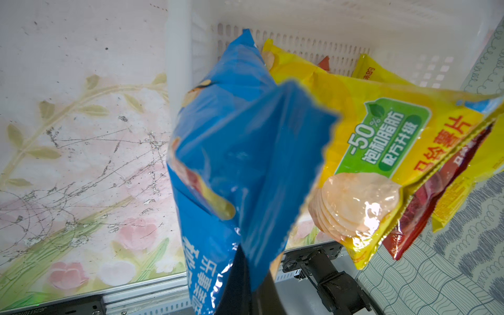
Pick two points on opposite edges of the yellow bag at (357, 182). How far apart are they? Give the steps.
Actual span: about 13.0 cm
Edge pixels: (342, 244), (382, 83)
Span in the image = sqrt((382 - 342)^2 + (244 - 83)^2) = 166 px
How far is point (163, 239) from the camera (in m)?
0.33
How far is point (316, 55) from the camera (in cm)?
26.0
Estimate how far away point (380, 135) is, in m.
0.12
